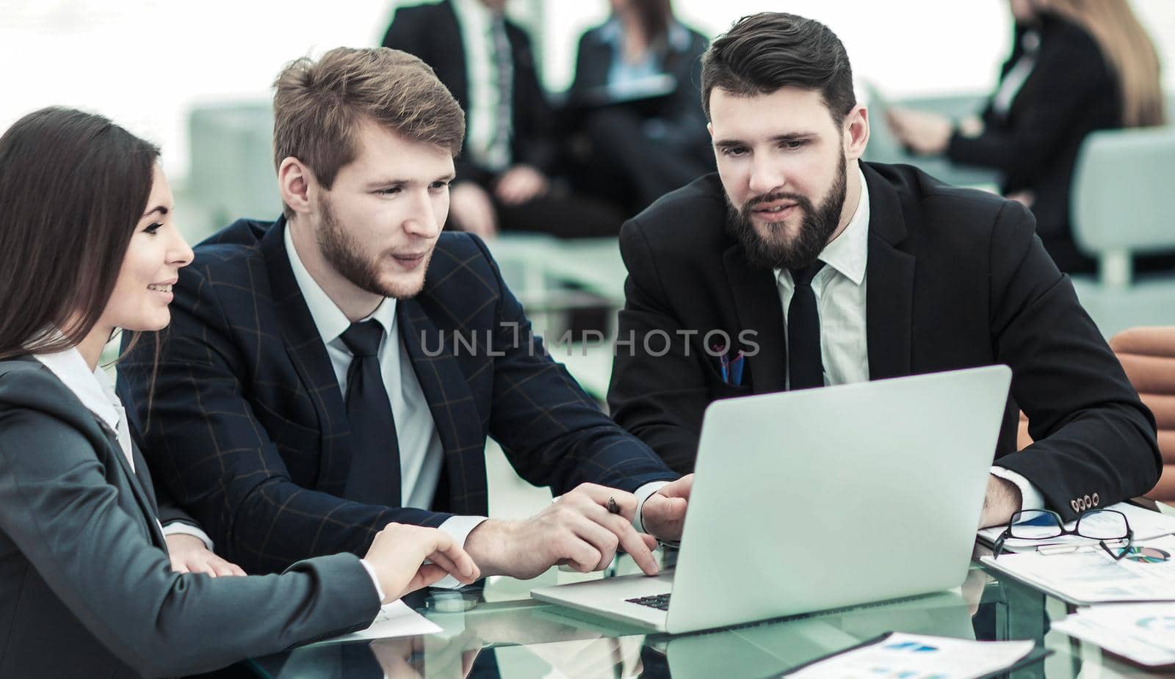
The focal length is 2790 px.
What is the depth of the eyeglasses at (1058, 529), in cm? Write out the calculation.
Edges: (990, 542), (1133, 538)
Real size ≈ 12.9 cm
Size in pixels = √((1133 - 990)² + (542 - 538)²) = 143 px
Distance = focal length × real size / size in pixels = 2790 × 12.9 / 143 = 251.7 cm
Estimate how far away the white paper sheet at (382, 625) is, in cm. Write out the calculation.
Edges: (329, 640), (442, 629)
Real size ≈ 9.4 cm
Size in pixels = √((442 - 329)² + (640 - 629)²) = 114 px
Distance = focal length × real size / size in pixels = 2790 × 9.4 / 114 = 230.1 cm
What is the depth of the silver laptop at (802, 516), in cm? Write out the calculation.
Edges: (533, 592), (978, 522)
Real size ≈ 36.8 cm
Size in pixels = √((978 - 533)² + (592 - 522)²) = 450 px
Distance = focal length × real size / size in pixels = 2790 × 36.8 / 450 = 228.2 cm
